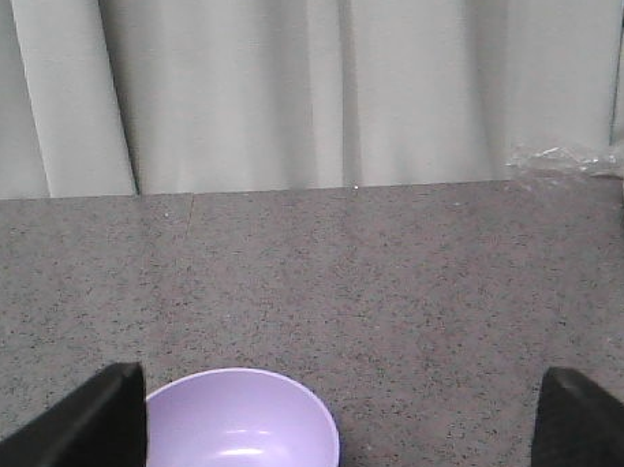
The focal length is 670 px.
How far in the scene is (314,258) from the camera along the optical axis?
65.5cm

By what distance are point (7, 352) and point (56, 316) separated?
0.172 feet

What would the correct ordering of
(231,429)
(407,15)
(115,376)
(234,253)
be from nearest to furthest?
(115,376) < (231,429) < (234,253) < (407,15)

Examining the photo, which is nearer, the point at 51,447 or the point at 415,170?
the point at 51,447

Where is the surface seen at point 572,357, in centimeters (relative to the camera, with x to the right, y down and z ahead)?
(20.6, 9.8, 52.1)

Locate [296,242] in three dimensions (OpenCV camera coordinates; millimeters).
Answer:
(-15, 9, 683)

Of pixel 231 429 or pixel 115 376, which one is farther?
pixel 231 429

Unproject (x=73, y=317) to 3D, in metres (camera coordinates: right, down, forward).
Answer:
(-0.202, 0.072, 0.584)

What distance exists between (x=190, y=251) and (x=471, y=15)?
38.1 cm

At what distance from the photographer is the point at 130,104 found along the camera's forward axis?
0.748m

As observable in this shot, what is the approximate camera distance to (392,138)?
78.1cm

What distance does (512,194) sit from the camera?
763 mm

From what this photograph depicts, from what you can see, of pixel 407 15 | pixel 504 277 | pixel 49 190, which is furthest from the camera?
pixel 49 190

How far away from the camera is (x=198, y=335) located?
1.834 feet

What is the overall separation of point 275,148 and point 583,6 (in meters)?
0.367

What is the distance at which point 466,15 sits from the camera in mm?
703

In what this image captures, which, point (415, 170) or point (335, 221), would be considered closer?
point (335, 221)

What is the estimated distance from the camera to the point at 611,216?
2.331ft

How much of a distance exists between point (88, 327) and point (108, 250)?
0.121 meters

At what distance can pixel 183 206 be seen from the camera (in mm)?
754

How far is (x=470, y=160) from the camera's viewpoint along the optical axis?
0.789 meters

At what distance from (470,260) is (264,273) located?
0.653ft

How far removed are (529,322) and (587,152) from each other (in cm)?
33.1
